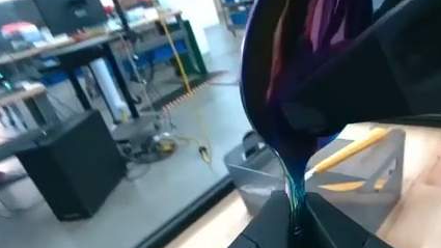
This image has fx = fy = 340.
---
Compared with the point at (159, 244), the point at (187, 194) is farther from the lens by 5.9ft.
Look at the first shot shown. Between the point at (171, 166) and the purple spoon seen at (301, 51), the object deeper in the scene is the point at (171, 166).
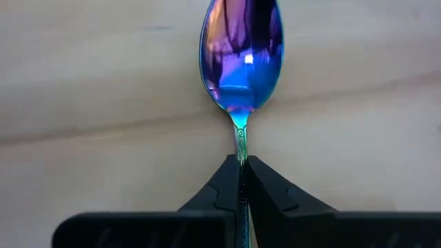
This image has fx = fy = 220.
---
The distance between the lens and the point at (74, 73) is 0.4ft.
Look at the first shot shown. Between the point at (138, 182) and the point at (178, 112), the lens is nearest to the point at (138, 182).
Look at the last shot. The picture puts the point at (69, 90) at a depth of 0.4ft.
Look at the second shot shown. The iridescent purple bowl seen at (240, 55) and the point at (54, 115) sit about 0.3ft from each other.
